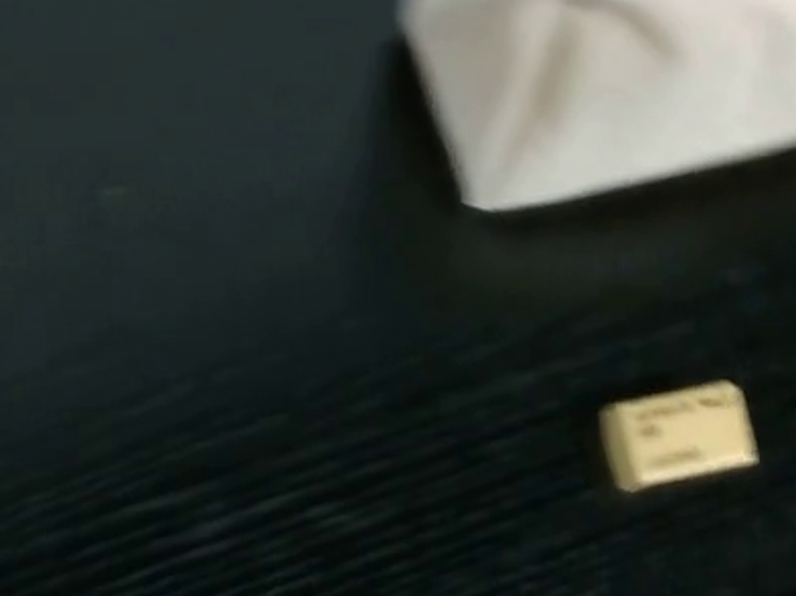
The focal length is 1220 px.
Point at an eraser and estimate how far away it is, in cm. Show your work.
Position in the image: (681, 434)
Edges: (668, 393), (686, 476)
Size in the image = √((686 − 668)² + (476 − 393)²) = 85 px
Actual size ≈ 2.3 cm
Depth = focal length × actual size ÷ size in the image = 1220 × 2.3 ÷ 85 = 33.0 cm
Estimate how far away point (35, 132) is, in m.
0.332
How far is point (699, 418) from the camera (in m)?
0.331
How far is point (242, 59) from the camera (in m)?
0.345
